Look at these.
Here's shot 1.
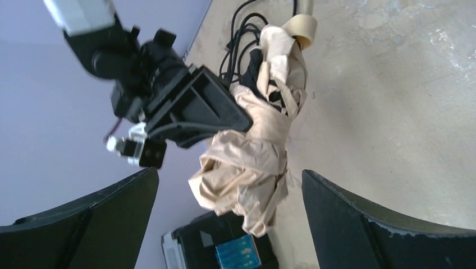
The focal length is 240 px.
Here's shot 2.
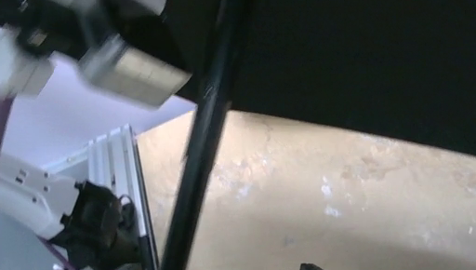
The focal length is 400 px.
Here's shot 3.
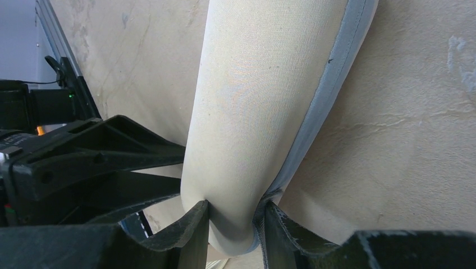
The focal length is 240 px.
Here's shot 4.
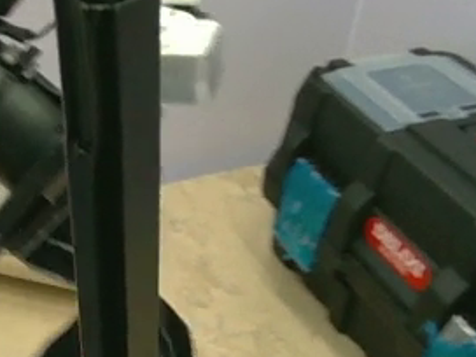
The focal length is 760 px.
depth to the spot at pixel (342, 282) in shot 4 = 679 millimetres.
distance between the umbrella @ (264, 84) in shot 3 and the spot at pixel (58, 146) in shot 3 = 145 millimetres.
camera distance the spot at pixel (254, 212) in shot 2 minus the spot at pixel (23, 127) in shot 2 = -141 millimetres.
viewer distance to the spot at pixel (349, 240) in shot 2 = 502 millimetres.
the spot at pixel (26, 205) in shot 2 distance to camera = 425 millimetres.
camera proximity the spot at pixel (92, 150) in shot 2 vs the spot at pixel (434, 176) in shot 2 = The spot at pixel (434, 176) in shot 2.
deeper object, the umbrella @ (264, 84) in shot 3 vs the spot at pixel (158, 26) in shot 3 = The spot at pixel (158, 26) in shot 3.
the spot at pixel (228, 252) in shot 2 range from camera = 538 millimetres.
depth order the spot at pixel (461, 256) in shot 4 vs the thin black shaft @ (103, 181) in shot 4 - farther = The spot at pixel (461, 256) in shot 4.
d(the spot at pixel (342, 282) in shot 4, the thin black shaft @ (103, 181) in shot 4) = 621 millimetres.
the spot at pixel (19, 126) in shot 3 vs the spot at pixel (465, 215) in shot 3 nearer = The spot at pixel (465, 215) in shot 3.
